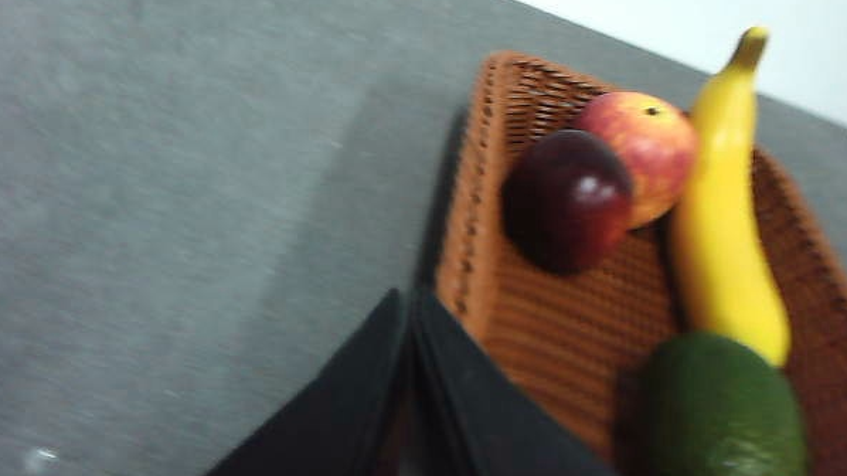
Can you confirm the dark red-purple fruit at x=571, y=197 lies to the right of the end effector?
yes
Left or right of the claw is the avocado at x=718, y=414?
right
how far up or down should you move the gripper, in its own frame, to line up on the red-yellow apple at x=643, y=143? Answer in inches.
down by 1.7 in
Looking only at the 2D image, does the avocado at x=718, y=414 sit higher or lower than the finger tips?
lower
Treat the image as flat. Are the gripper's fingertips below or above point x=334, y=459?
above
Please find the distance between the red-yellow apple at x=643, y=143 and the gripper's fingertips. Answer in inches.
9.7 in
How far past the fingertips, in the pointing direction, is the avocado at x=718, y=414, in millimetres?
65 mm
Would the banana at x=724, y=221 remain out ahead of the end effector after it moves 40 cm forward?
no
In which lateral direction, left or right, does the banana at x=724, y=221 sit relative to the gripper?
right
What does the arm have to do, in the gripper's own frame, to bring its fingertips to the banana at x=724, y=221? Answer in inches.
right by 6.3 in, down by 3.1 in, forward by 7.7 in
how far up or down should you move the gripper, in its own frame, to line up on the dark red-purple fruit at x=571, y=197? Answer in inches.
down by 2.0 in
